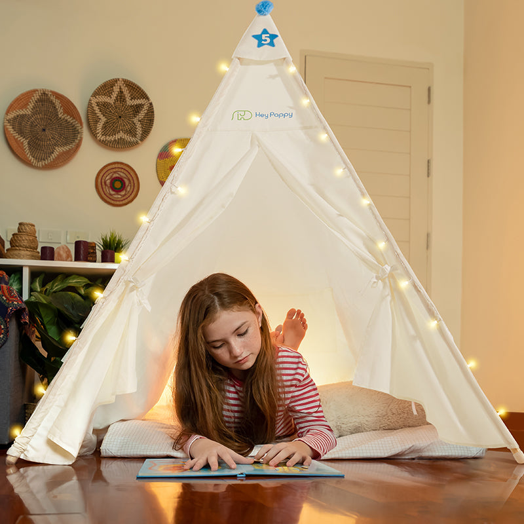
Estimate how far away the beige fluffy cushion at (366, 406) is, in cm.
202.5
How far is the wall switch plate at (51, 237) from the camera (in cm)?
327.9
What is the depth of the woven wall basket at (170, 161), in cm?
346.1
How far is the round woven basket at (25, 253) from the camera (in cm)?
293.9
